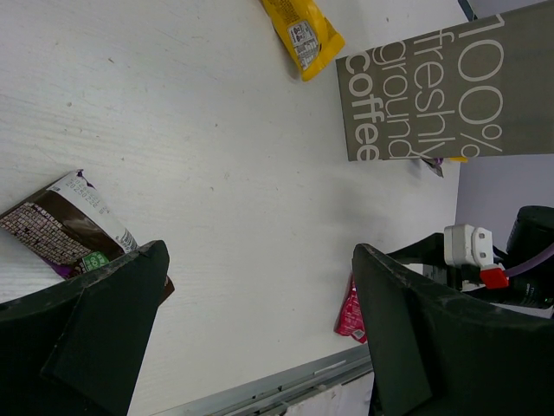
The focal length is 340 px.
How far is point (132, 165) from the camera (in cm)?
24.7
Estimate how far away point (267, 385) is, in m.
0.36
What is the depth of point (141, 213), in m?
0.26
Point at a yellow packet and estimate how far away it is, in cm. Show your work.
Position in the image: (312, 41)
Endpoints: (283, 41), (325, 18)
Apparent size = √((325 − 283)² + (41 − 18)²) = 48 px
Real size ≈ 4.6 cm
Distance from the camera = focal length × real size ÷ apparent size = 340 × 4.6 ÷ 48 = 32.6 cm
